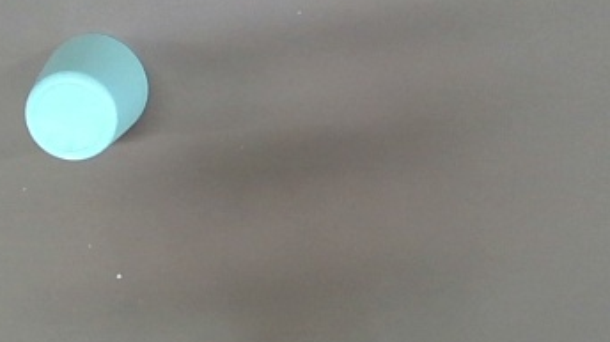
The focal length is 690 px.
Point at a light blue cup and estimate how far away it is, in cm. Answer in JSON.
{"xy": [87, 96], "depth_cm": 41.2}
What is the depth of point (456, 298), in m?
0.545
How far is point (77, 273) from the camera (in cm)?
54.0
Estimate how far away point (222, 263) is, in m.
0.537
